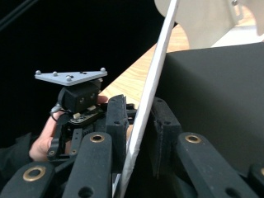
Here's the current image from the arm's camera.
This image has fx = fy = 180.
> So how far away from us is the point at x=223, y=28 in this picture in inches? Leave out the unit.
14.6
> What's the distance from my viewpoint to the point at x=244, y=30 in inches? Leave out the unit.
13.9
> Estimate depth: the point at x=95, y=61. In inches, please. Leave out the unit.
38.1
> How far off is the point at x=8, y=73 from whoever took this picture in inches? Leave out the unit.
32.1
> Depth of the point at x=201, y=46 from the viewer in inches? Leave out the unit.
14.5
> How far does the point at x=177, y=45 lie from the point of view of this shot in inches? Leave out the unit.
18.7
